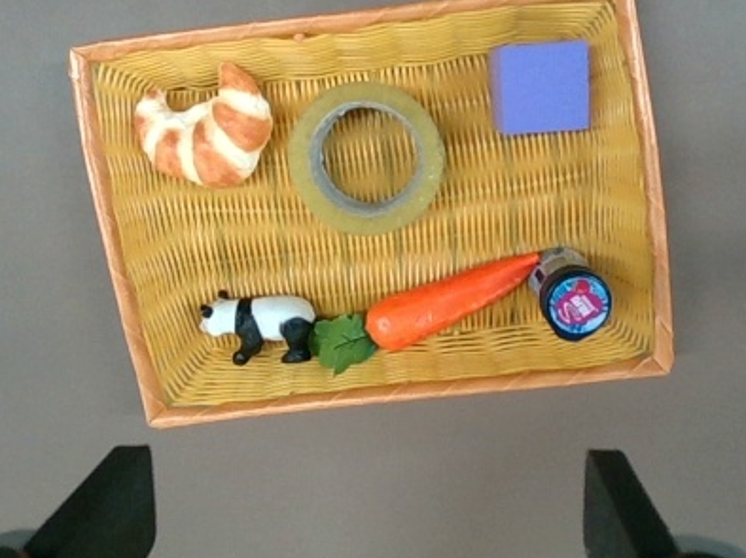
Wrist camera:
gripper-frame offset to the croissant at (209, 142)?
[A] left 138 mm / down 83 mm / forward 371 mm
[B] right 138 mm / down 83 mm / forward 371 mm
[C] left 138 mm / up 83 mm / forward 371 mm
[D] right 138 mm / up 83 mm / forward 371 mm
C
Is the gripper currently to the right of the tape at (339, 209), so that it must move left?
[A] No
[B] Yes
B
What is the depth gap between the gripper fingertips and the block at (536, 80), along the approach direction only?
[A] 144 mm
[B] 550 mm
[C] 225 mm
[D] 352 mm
D
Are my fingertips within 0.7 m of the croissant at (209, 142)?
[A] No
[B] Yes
B
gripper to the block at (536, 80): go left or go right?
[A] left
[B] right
B
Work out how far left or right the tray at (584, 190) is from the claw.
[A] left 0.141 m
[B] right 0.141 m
B
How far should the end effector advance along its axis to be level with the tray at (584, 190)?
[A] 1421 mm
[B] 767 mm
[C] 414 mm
C
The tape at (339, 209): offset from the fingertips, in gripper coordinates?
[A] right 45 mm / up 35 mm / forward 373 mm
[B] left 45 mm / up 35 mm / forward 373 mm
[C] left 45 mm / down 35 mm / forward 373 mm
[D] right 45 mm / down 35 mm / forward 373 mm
B
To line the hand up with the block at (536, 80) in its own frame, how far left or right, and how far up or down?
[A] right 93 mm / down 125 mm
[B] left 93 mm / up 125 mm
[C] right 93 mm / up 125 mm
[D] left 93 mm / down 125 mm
C
